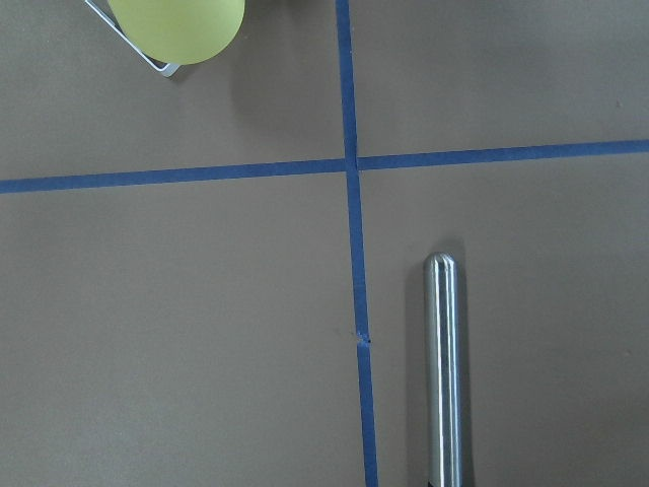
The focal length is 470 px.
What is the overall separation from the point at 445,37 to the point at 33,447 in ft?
1.479

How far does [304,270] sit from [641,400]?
28.3 cm

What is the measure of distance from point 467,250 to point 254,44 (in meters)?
0.225

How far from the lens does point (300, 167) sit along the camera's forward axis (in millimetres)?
359

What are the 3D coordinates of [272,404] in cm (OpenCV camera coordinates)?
(-4.1, 12.3, 36.8)

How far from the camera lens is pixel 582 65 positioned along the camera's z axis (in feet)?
1.167

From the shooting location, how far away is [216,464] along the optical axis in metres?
0.370

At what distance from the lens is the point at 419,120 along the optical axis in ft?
1.174

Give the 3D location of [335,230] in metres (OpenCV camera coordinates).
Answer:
(0.008, -0.012, 0.362)

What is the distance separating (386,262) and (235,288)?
0.388ft

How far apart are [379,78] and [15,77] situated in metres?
0.277

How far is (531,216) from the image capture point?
1.185 ft

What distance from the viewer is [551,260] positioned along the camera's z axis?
0.363m

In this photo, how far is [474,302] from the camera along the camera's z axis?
0.364 meters

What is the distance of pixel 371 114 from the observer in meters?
0.358

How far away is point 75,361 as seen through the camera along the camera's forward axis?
367mm

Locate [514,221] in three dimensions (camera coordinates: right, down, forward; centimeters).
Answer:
(14.5, -1.9, 36.1)

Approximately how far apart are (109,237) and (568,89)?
36.8 cm
